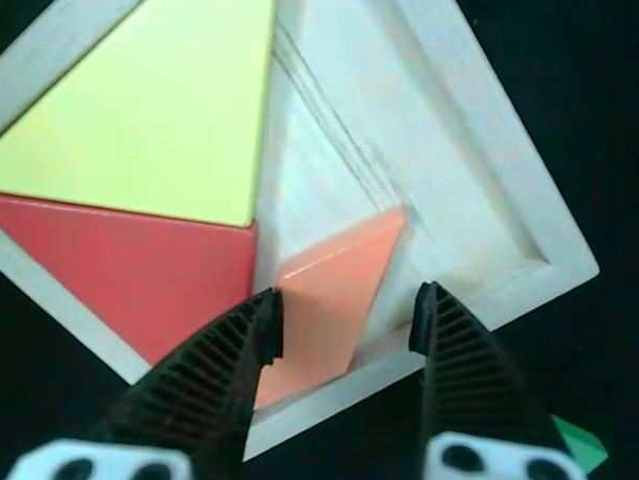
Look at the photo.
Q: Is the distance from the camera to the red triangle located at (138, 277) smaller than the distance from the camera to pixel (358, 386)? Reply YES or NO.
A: YES
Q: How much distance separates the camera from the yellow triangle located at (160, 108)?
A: 10.1 cm
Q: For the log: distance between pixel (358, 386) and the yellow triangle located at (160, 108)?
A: 9.0 cm
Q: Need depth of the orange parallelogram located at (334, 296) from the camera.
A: 11.9 cm
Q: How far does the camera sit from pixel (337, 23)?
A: 9.9 cm
